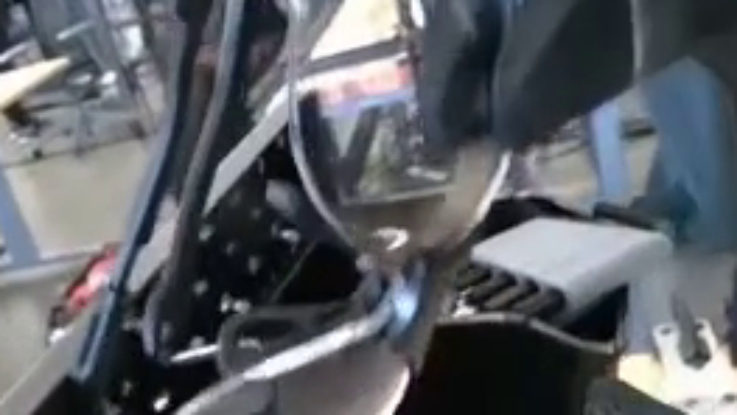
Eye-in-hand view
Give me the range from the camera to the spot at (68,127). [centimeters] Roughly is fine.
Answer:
approximately 469 cm
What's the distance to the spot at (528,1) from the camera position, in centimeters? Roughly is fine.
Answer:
approximately 14 cm
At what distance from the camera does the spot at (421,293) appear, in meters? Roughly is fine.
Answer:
approximately 0.14 m
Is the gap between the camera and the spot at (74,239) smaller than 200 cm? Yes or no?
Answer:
no
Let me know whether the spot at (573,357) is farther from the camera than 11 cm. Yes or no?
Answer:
yes
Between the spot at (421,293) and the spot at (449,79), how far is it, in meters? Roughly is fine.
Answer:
approximately 0.03 m
